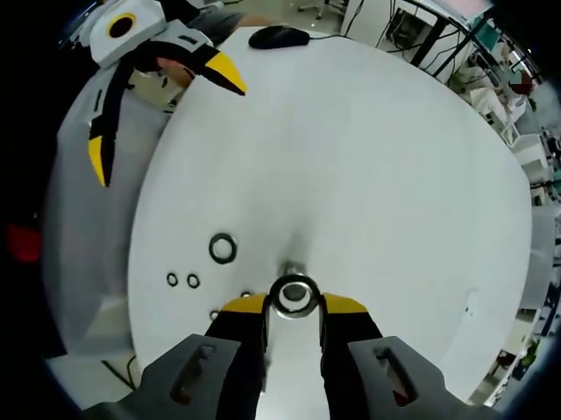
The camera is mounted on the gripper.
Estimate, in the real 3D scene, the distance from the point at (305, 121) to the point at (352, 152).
0.071 m
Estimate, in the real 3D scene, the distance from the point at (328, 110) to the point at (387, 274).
0.223 m
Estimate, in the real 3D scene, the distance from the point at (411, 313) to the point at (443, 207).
0.162 m
